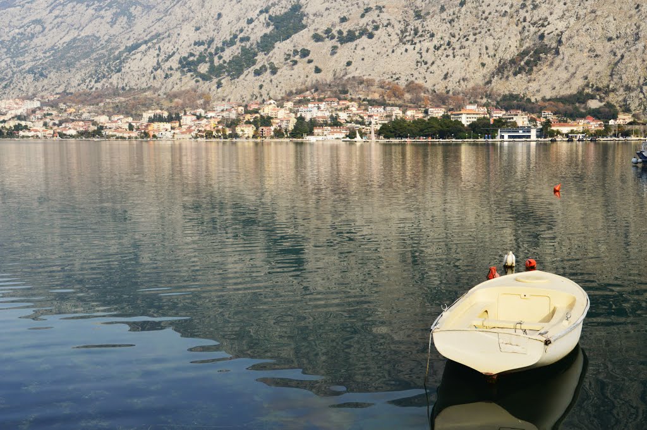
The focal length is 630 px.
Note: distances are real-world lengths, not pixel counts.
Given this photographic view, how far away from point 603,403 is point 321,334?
5.46 m

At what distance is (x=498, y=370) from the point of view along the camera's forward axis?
9977mm

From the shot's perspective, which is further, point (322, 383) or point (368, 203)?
point (368, 203)

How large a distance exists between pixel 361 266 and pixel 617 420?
410 inches

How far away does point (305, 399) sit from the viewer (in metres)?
10.2

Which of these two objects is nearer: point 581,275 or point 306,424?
point 306,424

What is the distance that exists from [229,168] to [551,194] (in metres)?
37.1

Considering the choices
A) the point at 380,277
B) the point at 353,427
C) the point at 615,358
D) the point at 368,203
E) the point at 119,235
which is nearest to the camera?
the point at 353,427

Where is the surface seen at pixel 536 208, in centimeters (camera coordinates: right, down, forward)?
(1118, -36, 3328)

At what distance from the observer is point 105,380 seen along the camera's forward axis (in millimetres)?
10922

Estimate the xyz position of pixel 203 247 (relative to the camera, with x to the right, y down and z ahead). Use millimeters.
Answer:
(-4289, 1148, 22625)

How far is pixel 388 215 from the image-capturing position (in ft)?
101

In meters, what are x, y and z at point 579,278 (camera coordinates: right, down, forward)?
(7.24, 1.78, 17.94)

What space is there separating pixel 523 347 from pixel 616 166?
63595 millimetres

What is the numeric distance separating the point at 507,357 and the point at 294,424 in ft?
11.3

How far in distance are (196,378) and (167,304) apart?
4.96 m

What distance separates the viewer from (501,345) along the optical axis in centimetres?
1000

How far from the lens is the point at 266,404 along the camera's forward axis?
10008 mm

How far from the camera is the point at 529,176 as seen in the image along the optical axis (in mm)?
54031

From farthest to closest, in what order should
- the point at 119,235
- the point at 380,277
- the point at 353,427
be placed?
1. the point at 119,235
2. the point at 380,277
3. the point at 353,427

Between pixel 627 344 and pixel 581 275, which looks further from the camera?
pixel 581 275

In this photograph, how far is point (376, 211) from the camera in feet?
105

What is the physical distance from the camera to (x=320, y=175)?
55969 millimetres
